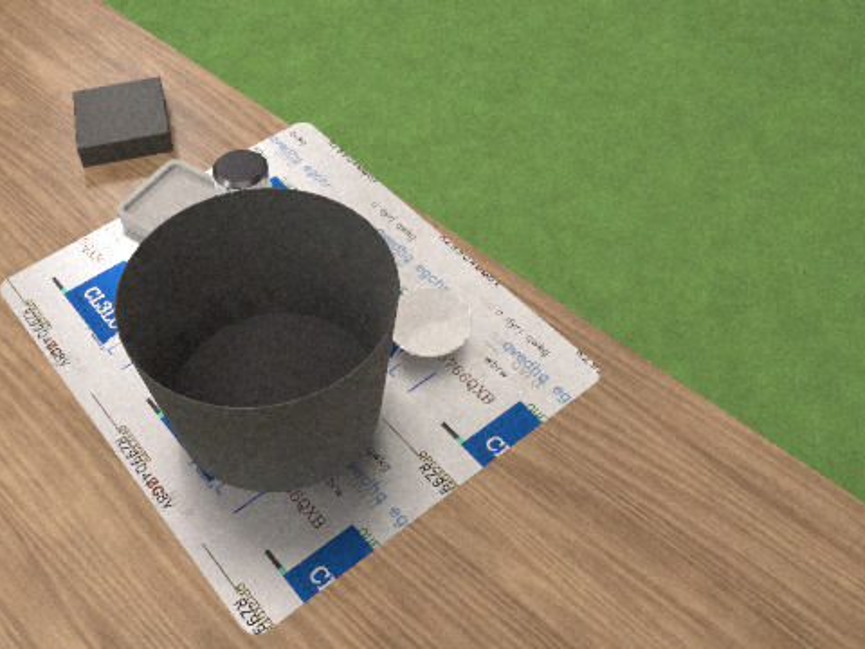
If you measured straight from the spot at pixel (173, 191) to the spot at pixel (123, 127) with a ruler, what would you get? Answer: ~11.0 centimeters
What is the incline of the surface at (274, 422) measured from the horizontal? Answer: ~84°
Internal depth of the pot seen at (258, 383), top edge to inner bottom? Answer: ~15.4 centimeters
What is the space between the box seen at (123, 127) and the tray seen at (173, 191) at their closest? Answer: ~3.2 centimeters
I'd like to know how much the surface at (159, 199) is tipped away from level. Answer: ~0°
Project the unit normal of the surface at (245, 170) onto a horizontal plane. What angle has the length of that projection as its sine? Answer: ~1°
